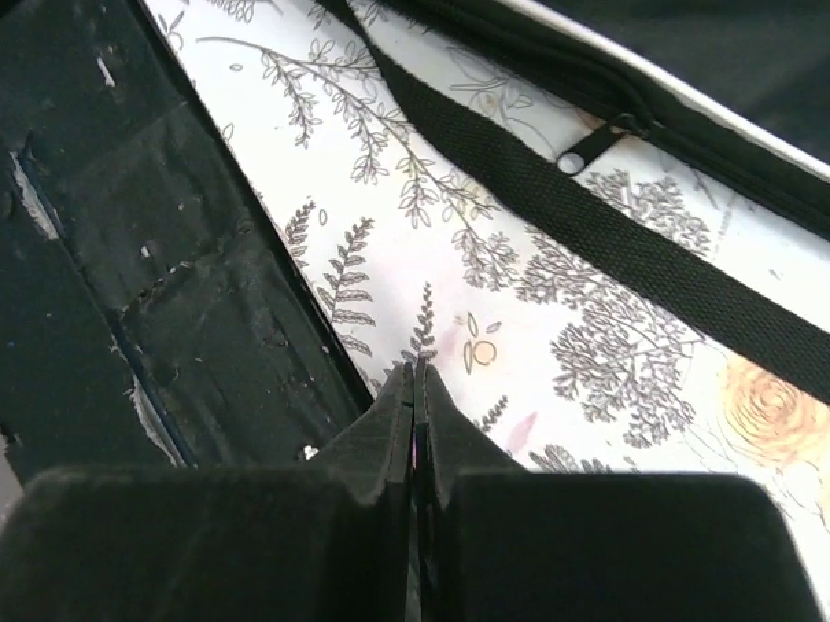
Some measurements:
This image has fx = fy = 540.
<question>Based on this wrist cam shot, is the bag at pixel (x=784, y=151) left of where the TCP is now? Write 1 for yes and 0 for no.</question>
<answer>0</answer>
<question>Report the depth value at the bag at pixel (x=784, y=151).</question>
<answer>14.4 centimeters</answer>
